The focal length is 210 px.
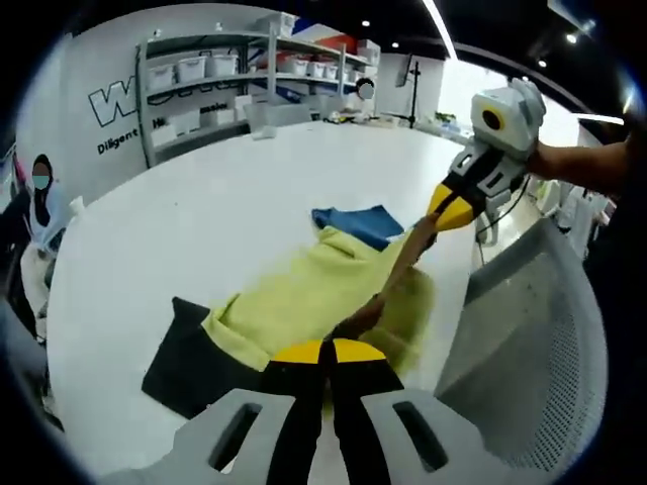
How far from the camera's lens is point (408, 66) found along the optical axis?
1.30 m

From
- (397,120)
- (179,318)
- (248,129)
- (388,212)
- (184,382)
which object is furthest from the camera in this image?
(248,129)

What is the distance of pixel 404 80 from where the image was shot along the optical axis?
4.605ft

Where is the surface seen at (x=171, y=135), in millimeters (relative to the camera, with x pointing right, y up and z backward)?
(-1480, 1003, -1443)

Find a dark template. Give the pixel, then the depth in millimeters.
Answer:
[187, 359], 172 millimeters

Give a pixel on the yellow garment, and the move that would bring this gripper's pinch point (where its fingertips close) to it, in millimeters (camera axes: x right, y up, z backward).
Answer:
(303, 293), offset (-27, -13, -136)

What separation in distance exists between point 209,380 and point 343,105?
2.56 metres

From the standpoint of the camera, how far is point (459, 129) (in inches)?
106.40

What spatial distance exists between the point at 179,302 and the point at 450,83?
6.20m

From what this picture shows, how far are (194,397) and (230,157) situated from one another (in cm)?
78.7

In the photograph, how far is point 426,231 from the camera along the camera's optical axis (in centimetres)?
18.7

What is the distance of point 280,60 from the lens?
7.123 ft

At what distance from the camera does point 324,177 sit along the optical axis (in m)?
0.56

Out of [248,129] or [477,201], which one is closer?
[477,201]

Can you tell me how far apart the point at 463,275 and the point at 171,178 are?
2.810 ft

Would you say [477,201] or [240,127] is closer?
[477,201]

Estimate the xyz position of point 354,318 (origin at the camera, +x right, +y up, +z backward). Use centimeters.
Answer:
(1.7, -5.0, -13.3)

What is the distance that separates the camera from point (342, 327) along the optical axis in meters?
0.13

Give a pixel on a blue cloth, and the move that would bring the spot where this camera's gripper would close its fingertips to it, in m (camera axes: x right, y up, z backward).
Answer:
(359, 222), offset (0.059, 0.085, -0.258)

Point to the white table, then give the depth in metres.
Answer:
(192,212), 0.402 metres

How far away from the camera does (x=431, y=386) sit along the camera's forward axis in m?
0.17
